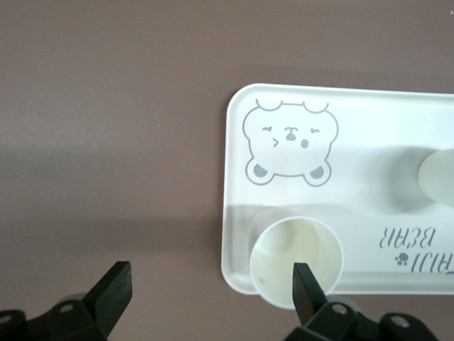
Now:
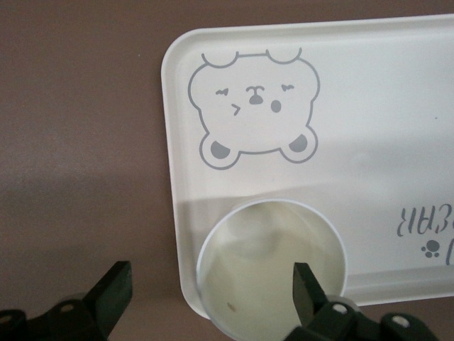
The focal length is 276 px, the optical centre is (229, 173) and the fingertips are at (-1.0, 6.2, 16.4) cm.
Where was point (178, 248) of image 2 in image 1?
[222, 239]
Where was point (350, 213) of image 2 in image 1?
[348, 227]
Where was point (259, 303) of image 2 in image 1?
[279, 281]
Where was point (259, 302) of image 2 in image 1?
[279, 280]
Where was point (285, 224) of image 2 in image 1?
[301, 230]
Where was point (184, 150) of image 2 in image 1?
[234, 168]
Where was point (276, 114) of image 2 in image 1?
[304, 149]
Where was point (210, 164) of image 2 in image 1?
[251, 180]
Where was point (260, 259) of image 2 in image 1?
[280, 253]
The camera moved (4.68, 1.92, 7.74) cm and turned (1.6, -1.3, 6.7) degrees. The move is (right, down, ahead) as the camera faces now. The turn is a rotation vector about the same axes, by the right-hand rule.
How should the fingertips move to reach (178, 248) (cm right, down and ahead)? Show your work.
In image 1: (222, 239)
Lens distortion: small
Without the rotation = (222, 239) rotated by (-1.6, 1.3, -6.7) degrees = (236, 247)
Shift in x = 236 - 178 = 58 px
Pixels from centre = 236 - 229 = 7 px
Depth = (focal length * move right - pixels from centre * move ahead) / shift = (276 * 4.68 - 7 * 7.74) / 58 = (1291.68 - 54.18) / 58 = 1237.5 / 58 = 21.3 cm
Right of the camera = (x - centre x) * depth / focal length = (178 - 229) * 21.3 / 276 = -3.9 cm
Down from the camera = (y - centre y) * depth / focal length = (248 - 173) * 21.3 / 276 = 5.8 cm
From the fingertips = (right, down, depth) - fingertips = (-3.9, 5.8, 21.3) - (-1.0, 6.2, 16.4) = (-2.9, -0.4, 4.9) cm
Between the fingers? no
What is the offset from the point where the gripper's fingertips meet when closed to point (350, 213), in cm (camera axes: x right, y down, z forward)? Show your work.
In image 1: (348, 227)
Lens distortion: small
Without the rotation = (348, 227) rotated by (-1.6, 1.3, -6.7) degrees = (362, 221)
Shift in x = 362 - 350 = 12 px
Pixels from centre = 362 - 229 = 133 px
Depth = (focal length * move right - pixels from centre * move ahead) / shift = (276 * 4.68 - 133 * 7.74) / 12 = (1291.68 - 1029.42) / 12 = 262.26 / 12 = 21.9 cm
Right of the camera = (x - centre x) * depth / focal length = (350 - 229) * 21.9 / 276 = 9.6 cm
Down from the camera = (y - centre y) * depth / focal length = (213 - 173) * 21.9 / 276 = 3.2 cm
From the fingertips = (right, down, depth) - fingertips = (9.6, 3.2, 21.9) - (-1.0, 6.2, 16.4) = (10.6, -3.0, 5.5) cm
Between the fingers? no
